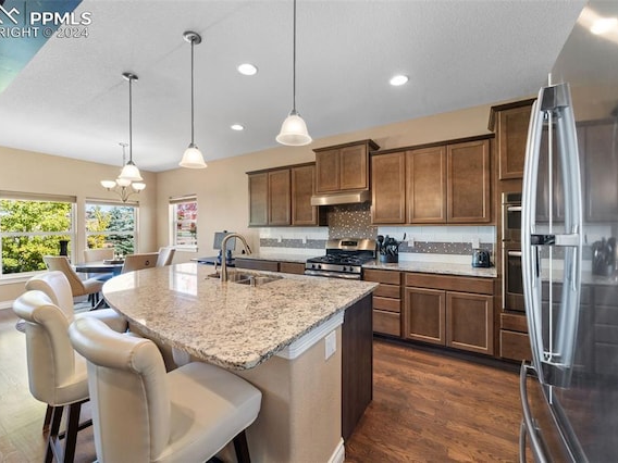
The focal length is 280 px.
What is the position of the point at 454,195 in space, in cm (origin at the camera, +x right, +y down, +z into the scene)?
(161, -41, 314)

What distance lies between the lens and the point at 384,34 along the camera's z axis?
2.06 metres

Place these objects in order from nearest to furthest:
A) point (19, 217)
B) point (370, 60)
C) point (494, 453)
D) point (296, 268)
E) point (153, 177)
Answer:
point (494, 453)
point (370, 60)
point (296, 268)
point (19, 217)
point (153, 177)

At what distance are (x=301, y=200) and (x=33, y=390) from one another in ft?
11.3

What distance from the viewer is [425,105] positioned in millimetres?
3289

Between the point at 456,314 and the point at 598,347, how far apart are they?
7.90 ft

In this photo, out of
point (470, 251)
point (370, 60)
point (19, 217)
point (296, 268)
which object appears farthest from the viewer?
point (19, 217)

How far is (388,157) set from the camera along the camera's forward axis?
353cm

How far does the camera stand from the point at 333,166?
3.87m

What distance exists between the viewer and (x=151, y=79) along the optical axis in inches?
103

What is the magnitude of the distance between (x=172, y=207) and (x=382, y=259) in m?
5.15

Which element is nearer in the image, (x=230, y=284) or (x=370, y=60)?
(x=230, y=284)

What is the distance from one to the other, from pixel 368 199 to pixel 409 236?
0.73 metres

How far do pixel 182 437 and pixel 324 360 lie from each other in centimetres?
69

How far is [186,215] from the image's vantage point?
635 centimetres

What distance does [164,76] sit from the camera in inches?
101

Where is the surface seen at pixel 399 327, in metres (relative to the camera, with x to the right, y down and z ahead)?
(1.00, 1.07, 3.13)

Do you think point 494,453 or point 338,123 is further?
point 338,123

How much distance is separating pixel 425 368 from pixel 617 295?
95.2 inches

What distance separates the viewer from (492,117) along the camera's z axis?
2823mm

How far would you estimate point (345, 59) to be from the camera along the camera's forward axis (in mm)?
2351

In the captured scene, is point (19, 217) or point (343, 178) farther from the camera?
point (19, 217)

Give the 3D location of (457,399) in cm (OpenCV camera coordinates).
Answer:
(114, 129, 218)
